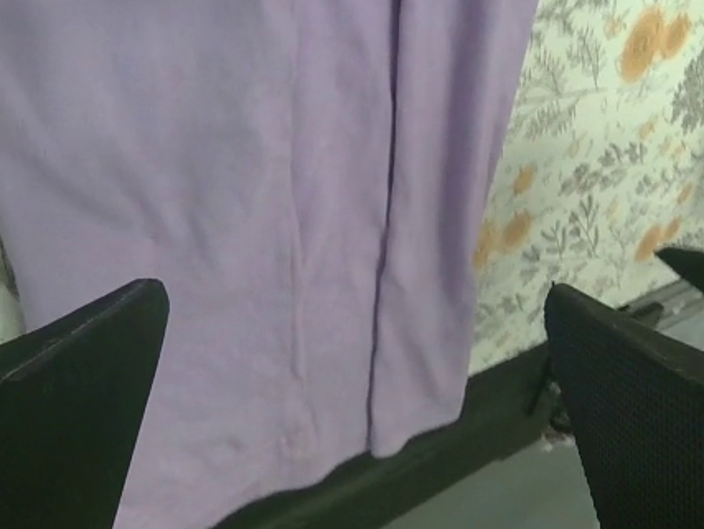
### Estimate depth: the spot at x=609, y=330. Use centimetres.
11.2 cm.

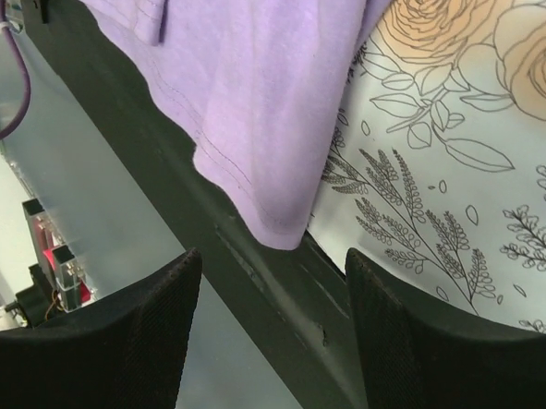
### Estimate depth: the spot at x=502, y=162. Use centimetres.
10.7 cm.

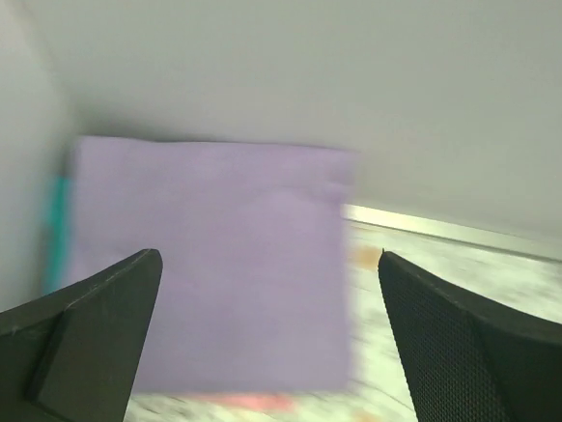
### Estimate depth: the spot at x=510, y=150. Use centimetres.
31.7 cm.

